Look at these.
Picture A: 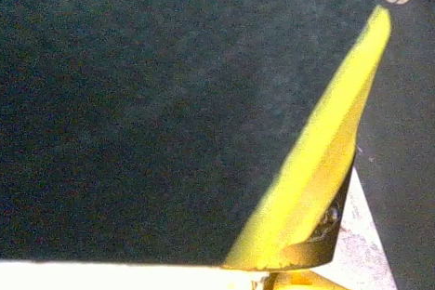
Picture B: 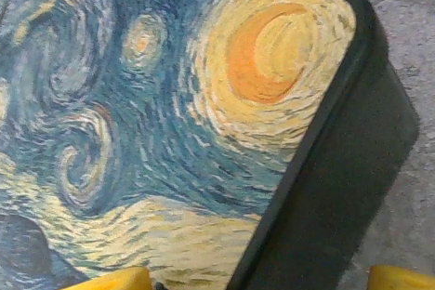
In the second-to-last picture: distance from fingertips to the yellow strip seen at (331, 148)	63mm.
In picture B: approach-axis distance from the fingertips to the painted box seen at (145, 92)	39mm.
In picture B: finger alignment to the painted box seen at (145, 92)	Left: 35mm, up: 40mm.
